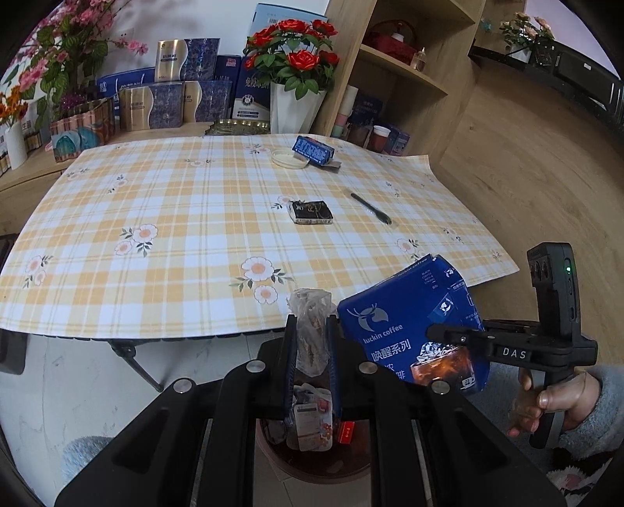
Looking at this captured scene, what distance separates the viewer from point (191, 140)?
511mm

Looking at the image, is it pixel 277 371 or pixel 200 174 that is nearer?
pixel 277 371

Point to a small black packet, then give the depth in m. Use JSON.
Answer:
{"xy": [310, 211], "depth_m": 0.371}

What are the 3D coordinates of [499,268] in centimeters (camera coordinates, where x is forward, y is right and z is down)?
(47.8, 48.6, 2.5)

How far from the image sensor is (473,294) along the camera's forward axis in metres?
0.767

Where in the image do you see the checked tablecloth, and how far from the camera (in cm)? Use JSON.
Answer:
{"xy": [175, 219], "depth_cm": 31.1}

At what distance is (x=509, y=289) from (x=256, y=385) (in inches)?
35.40

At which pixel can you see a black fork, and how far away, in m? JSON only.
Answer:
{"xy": [371, 208], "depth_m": 0.469}

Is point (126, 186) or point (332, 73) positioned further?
point (332, 73)

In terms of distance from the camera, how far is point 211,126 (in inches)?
26.19

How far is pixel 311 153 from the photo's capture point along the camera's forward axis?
1.697 feet

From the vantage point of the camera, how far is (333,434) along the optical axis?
0.446m

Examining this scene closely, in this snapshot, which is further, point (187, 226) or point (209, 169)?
point (209, 169)

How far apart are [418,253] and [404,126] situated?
0.772 m

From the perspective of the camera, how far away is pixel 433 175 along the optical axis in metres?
0.843

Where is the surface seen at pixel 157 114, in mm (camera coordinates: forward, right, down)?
(578, -516, -487)

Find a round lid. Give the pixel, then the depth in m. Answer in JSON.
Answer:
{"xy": [288, 158], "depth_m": 0.538}

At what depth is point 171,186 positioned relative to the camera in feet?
1.185

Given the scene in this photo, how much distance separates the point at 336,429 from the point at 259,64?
94.1 centimetres

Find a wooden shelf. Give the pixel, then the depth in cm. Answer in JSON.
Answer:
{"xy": [398, 66], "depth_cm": 55.2}

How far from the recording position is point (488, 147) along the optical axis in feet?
2.089

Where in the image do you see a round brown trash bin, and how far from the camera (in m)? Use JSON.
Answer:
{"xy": [312, 464], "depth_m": 0.364}

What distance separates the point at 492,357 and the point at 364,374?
0.485 feet
